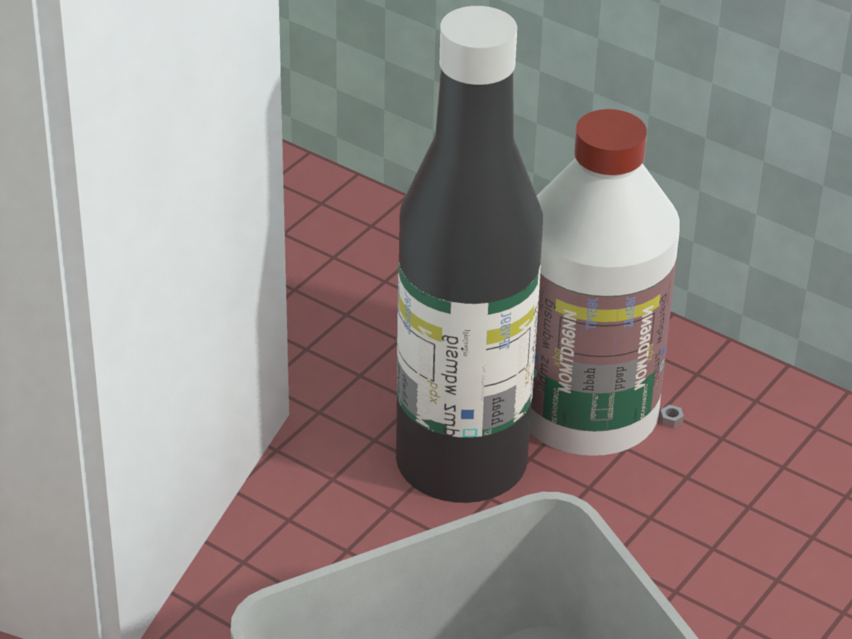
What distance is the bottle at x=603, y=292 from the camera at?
1.003 m

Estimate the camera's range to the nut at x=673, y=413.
1.085 m

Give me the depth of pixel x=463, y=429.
1.011 m

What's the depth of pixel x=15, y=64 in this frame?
0.777 m

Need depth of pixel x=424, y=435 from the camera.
1.021 m

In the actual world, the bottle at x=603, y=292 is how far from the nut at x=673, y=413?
0.106 m

